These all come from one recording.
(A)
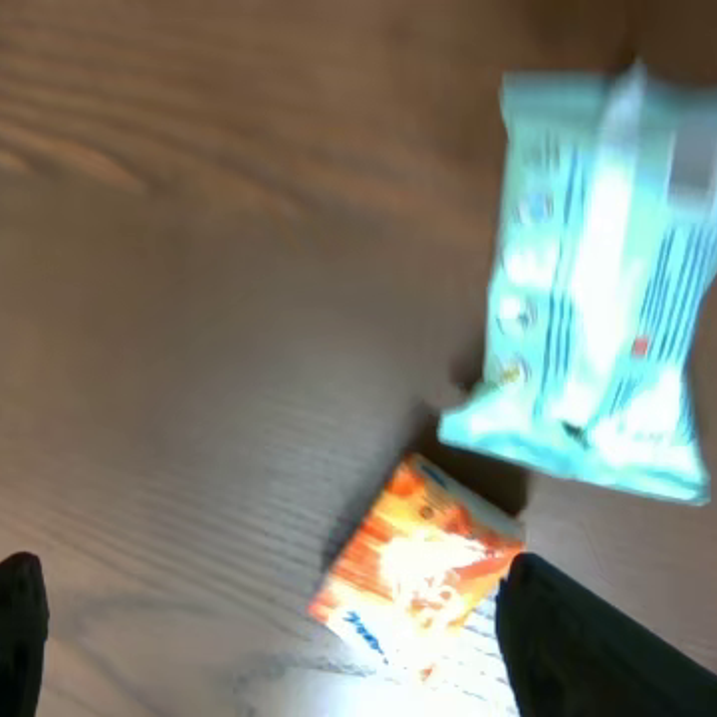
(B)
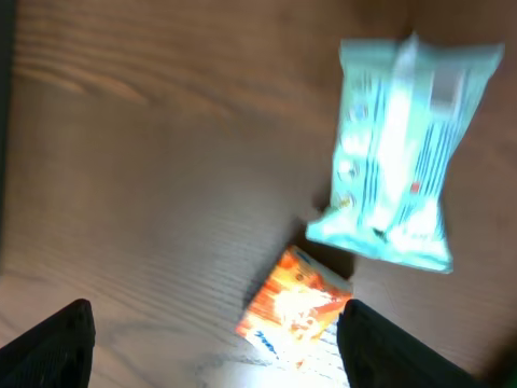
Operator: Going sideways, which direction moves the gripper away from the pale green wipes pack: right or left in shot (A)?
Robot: left
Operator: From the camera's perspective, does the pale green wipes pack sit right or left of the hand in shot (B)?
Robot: right
